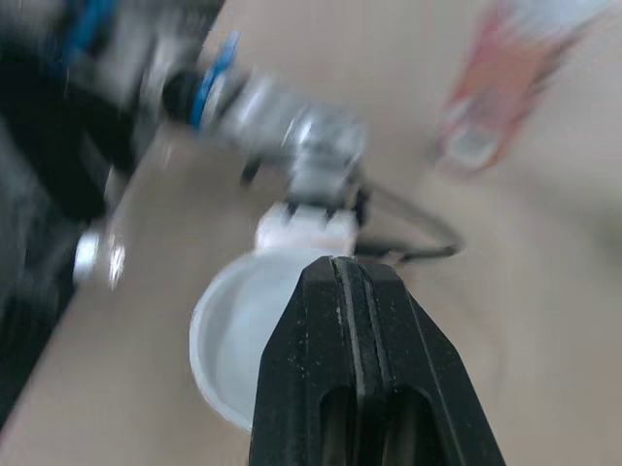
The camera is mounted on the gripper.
How much farther the spot at pixel (331, 119) is than the spot at pixel (292, 360) from the camera: 0.203 meters.
Weighing the spot at pixel (314, 300) against the spot at pixel (149, 206) for camera distance, the nearer is the spot at pixel (314, 300).
The z-distance from the camera to the spot at pixel (99, 261) is 0.297 meters.
In the real scene, the spot at pixel (331, 119) and the spot at pixel (99, 261) are separated by 0.211 meters, point to point.
Measured from the camera, the spot at pixel (52, 41) is 0.258 meters away.
